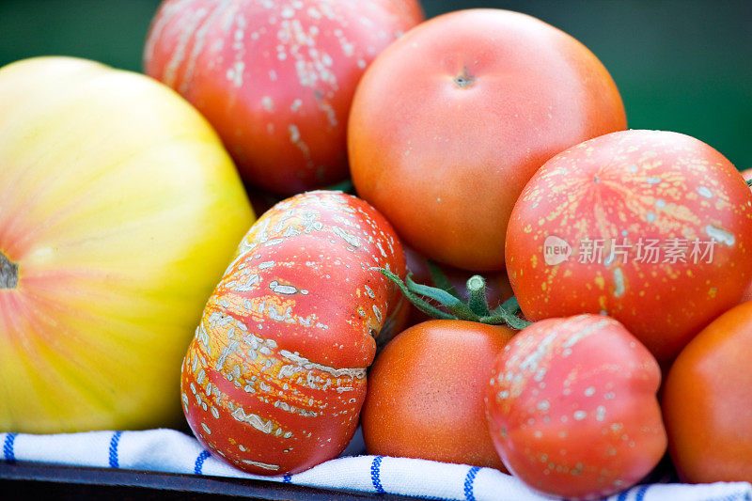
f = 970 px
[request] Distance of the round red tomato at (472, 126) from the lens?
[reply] 27.8 cm
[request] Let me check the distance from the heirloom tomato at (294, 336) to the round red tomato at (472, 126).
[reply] 8.0 cm
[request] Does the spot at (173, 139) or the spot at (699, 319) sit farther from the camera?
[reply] The spot at (173, 139)
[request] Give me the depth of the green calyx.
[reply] 27.3 cm
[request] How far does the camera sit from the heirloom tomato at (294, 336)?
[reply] 24.8 cm
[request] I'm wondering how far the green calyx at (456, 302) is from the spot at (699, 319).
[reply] 6.7 cm
